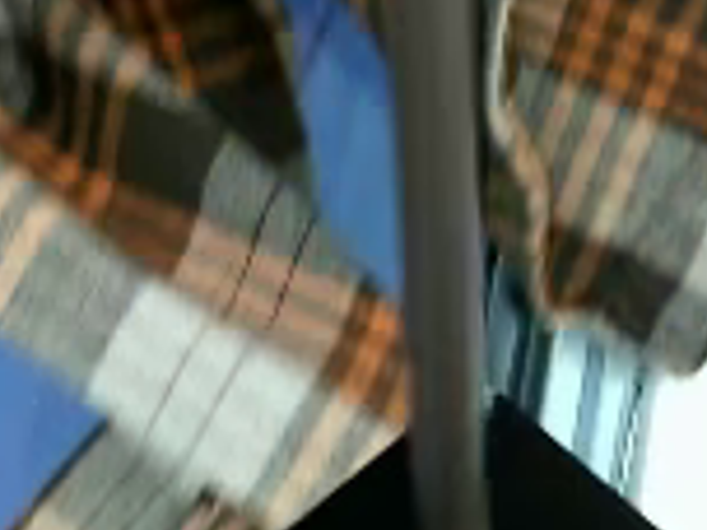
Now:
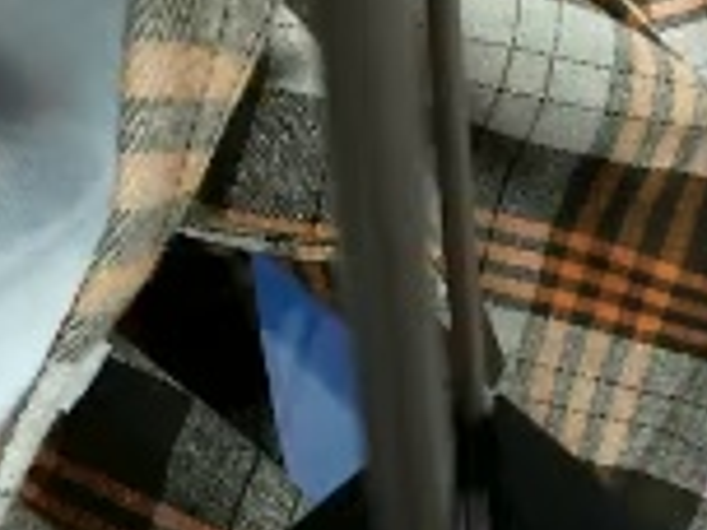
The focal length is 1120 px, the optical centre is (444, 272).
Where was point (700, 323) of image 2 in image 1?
[704, 101]
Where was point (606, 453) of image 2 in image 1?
[601, 225]
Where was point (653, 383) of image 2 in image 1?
[653, 159]
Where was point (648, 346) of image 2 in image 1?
[653, 119]
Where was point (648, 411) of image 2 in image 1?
[646, 187]
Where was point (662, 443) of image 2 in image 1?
[654, 222]
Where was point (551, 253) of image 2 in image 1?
[571, 11]
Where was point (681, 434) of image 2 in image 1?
[672, 215]
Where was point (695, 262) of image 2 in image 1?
[706, 39]
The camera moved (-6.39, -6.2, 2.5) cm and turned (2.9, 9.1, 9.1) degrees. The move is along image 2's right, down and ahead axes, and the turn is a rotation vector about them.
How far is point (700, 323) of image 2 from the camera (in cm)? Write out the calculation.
In image 1: (704, 101)
Lens distortion: small
Corrected for the turn = (704, 101) rotated by (-2.9, -9.1, -9.1) degrees = (496, 138)
Parallax in x = 496 - 700 = -204 px
Pixels from centre = 496 - 444 = 52 px
Depth = (focal length * move right - pixels from centre * move ahead) / parallax = (1120 * (-6.39) - 52 * 2.5) / (-204) = (-7156.8 - 130) / (-204) = -7286.8 / (-204) = 35.7 cm
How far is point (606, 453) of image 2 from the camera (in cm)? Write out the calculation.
In image 1: (601, 225)
Lens distortion: small
Corrected for the turn = (601, 225) rotated by (-2.9, -9.1, -9.1) degrees = (418, 272)
Parallax in x = 418 - 606 = -188 px
Pixels from centre = 418 - 444 = -26 px
Depth = (focal length * move right - pixels from centre * move ahead) / parallax = (1120 * (-6.39) - (-26) * 2.5) / (-188) = (-7156.8 - (-65)) / (-188) = -7091.8 / (-188) = 37.7 cm
